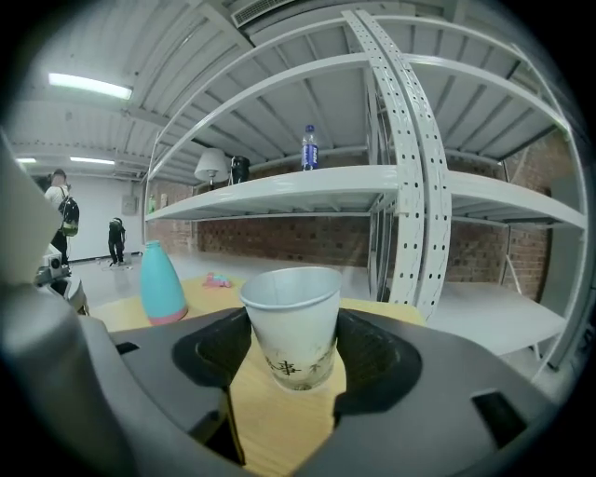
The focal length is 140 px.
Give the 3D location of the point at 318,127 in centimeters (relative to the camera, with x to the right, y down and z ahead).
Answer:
(12.7, -59.8, 62.4)

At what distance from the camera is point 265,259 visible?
1.14m

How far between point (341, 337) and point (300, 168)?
109.8cm

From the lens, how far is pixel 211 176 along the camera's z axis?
0.77m

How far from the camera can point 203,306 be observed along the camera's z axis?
10.01 inches

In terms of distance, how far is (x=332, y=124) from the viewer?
0.59 meters

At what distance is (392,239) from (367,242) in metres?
0.16

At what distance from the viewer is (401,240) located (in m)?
0.23

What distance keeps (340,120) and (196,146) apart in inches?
34.33

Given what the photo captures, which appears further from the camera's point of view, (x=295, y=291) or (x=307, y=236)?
(x=307, y=236)

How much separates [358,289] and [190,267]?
3.570 feet

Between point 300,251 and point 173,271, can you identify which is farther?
point 300,251

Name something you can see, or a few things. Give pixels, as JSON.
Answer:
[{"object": "vase", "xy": [161, 283]}, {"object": "white paper cup", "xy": [291, 326]}]

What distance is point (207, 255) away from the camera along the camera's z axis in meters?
1.29

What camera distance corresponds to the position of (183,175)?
1122mm

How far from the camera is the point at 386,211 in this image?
0.70 metres

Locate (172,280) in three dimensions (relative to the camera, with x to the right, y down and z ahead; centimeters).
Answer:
(-21.2, 7.1, 19.3)

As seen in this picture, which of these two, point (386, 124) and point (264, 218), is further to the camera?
point (264, 218)
